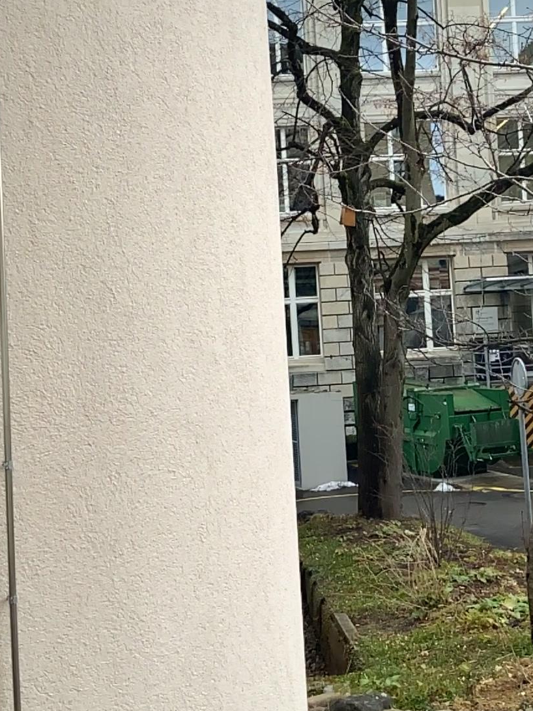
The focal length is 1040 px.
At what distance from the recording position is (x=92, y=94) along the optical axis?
3489 mm

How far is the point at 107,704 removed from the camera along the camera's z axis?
345 cm

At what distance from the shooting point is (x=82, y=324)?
3.45 meters

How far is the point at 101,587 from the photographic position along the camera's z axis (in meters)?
3.46

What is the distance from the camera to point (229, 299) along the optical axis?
3887 mm

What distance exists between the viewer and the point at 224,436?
385 cm

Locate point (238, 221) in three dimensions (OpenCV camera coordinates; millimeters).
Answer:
(-104, -510, 3947)

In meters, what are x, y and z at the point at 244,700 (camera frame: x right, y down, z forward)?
(-0.08, 1.25, 3.88)

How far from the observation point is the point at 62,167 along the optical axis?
342cm

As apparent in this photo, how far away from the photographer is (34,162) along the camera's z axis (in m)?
3.37

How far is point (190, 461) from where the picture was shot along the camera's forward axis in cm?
368

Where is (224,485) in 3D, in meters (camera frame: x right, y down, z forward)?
(-0.15, 0.47, 3.84)
